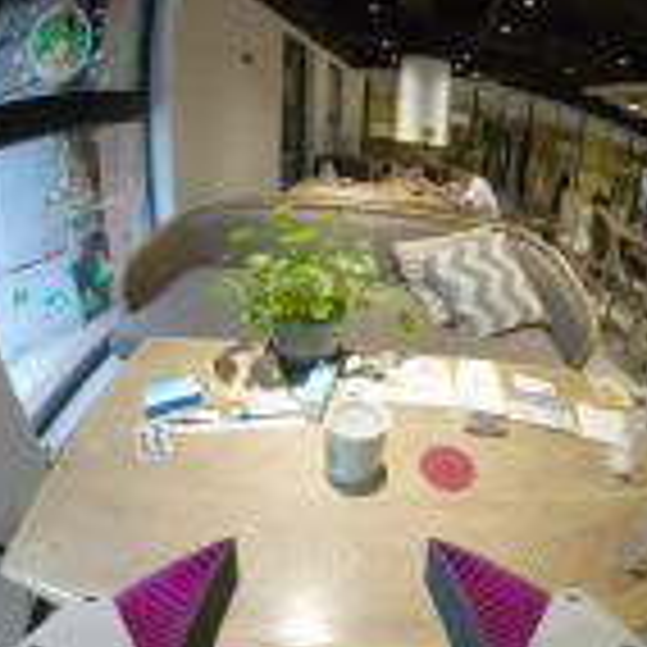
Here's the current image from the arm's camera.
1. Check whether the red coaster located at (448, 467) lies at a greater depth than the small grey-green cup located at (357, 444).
yes
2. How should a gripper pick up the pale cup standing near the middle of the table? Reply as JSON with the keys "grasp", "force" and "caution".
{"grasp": "close the jaws around opposite sides of the cup's body", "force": "gentle but firm", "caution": "keep it upright in case there is liquid inside"}
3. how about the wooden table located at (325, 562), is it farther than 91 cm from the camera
no
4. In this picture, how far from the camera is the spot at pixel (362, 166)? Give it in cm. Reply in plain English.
Close to 387.7 cm.
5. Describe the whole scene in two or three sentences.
A wooden table holds a leafy plant in a pot, a pale cup, a round red coaster and an assortment of small boxes and papers. Behind it is a curved grey sofa with a zigzag-patterned cushion, beside a window on the left. Further back, people sit at another table in what looks like a café or restaurant.
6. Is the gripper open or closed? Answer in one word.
Open
